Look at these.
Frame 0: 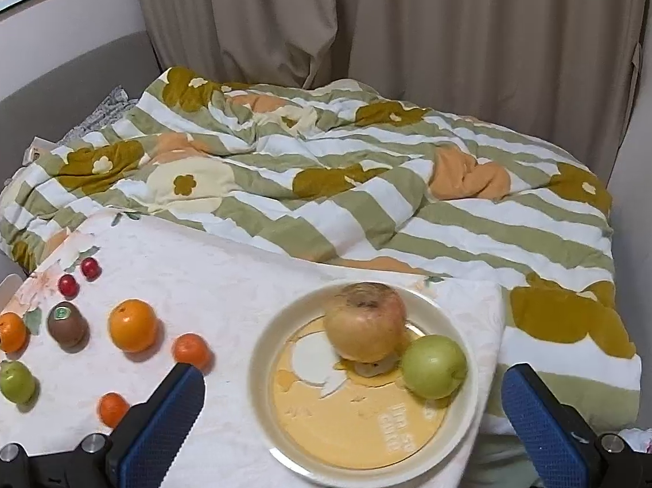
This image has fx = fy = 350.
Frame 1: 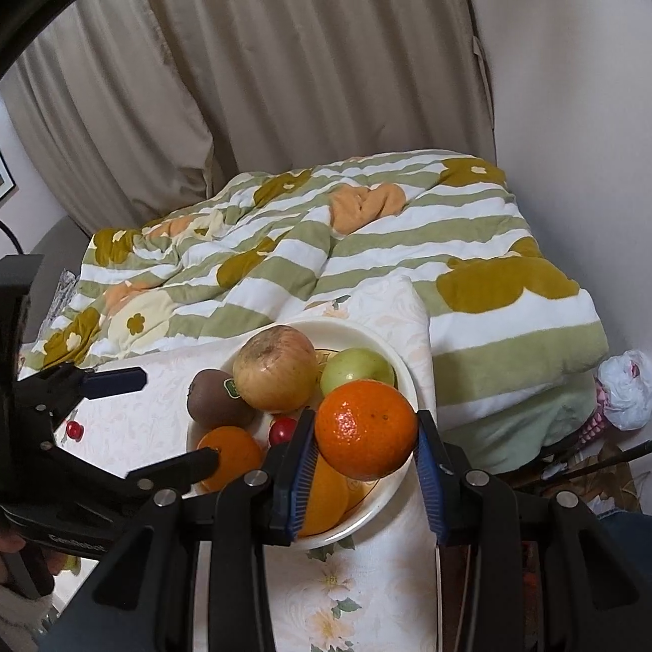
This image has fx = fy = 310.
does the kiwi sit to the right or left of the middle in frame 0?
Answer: left
